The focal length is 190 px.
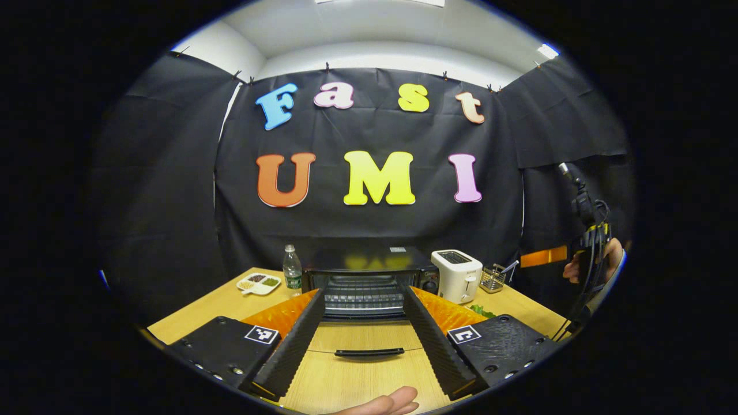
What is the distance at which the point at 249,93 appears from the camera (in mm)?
734

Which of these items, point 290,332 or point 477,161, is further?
point 477,161

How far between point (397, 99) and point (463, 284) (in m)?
1.009

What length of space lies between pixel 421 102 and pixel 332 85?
51.0 cm

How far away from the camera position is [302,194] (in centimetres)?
80.9

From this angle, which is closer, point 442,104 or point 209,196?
point 209,196

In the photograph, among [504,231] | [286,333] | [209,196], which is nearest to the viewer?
[286,333]

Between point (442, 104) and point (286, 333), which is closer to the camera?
point (286, 333)

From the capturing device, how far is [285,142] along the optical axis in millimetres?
803

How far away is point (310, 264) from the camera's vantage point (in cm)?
40.3

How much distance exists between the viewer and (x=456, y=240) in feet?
2.722

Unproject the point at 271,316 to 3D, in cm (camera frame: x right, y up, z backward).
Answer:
(-5.9, -7.4, -8.5)

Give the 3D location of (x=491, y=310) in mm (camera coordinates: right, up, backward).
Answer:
(370, -332, -375)

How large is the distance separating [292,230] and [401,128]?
0.781 metres

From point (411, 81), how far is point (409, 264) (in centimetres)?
110.7

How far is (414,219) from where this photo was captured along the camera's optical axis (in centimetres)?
82.0

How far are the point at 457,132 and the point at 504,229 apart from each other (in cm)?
64.3

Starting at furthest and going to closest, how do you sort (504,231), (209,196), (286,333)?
(504,231) → (209,196) → (286,333)

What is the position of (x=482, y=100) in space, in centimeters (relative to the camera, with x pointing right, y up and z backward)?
(73.6, 79.5, -78.2)

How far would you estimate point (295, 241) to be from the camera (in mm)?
803

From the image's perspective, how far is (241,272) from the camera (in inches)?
30.85

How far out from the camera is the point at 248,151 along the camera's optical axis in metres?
0.760

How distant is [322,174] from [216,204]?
591mm
